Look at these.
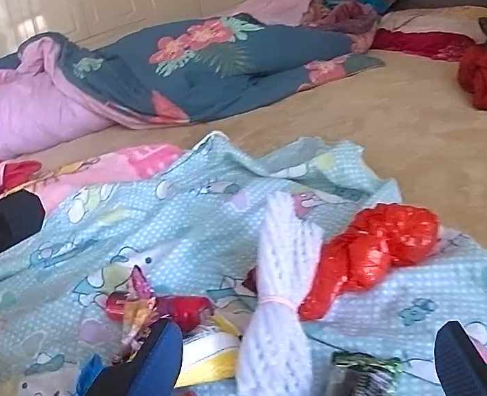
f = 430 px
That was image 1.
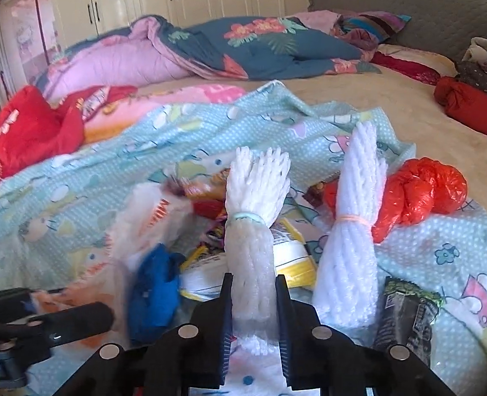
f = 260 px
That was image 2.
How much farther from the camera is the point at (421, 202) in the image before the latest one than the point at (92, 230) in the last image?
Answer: 184 millimeters.
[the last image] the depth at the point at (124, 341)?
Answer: 137 millimeters.
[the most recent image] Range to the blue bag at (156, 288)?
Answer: 158 millimeters.
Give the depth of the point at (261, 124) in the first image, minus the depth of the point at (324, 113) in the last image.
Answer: 341 millimeters.
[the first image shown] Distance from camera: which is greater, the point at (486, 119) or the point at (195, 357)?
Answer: The point at (486, 119).
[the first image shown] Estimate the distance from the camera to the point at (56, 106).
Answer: 1115 millimeters.
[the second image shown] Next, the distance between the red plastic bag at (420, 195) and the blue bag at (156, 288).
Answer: 226 millimeters.
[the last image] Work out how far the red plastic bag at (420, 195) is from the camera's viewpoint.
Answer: 189 millimeters.
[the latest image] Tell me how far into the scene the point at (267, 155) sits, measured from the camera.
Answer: 193 millimeters.
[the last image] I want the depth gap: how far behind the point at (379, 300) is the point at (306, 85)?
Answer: 520 millimeters.
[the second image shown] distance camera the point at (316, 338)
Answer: 70 millimeters.
